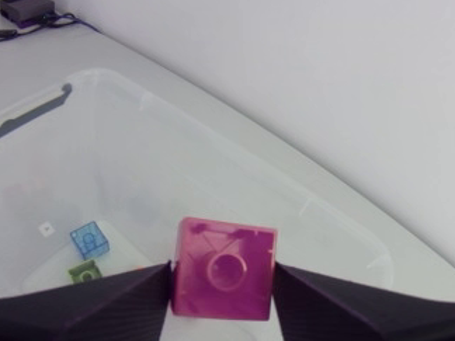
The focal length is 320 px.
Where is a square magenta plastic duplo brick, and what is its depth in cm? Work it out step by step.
Location: (225, 250)
Edge pixels: (220, 317), (228, 223)
Size in pixels = sqrt((228 - 220)**2 + (317 - 223)**2) = 94 px
Real size ~ 3.7 cm
Depth = focal length * real size / size in pixels = 320 * 3.7 / 94 = 12.6 cm
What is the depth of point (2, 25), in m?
0.69
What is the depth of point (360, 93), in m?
0.41
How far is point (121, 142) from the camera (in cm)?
26.6
